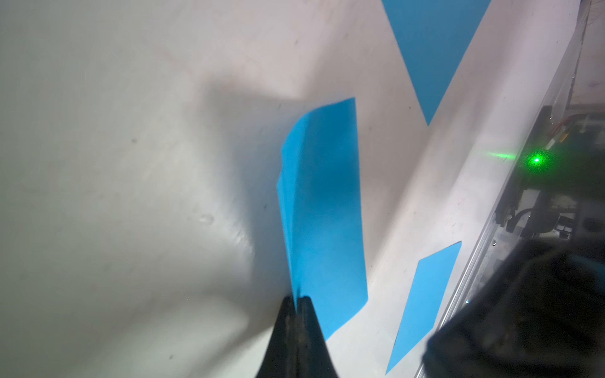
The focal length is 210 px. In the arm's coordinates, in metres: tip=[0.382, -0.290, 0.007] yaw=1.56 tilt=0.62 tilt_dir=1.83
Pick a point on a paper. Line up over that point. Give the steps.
Paper: pixel (323, 213)
Going straight down, the gripper lands at: (295, 301)
Error right in the picture ≈ 0.015 m
Error up in the picture ≈ 0.038 m
Picture right, in the arm's axes = (cos(yaw), sin(yaw)) = (cos(1.56), sin(1.56)) = (0.011, 1.000)
Picture up, in the arm's axes = (-sin(yaw), cos(yaw)) = (-1.000, 0.011)
Move = error right · picture right + error up · picture up = 0.015 · (0.011, 1.000) + 0.038 · (-1.000, 0.011) = (-0.038, 0.015) m
New position = tip + move = (0.382, -0.290) + (-0.038, 0.015) = (0.344, -0.275) m
Length of the move = √((-0.038)² + 0.015²) = 0.041 m
Lined up before moving (within 0.02 m)? 0.041 ≥ 0.02, so no
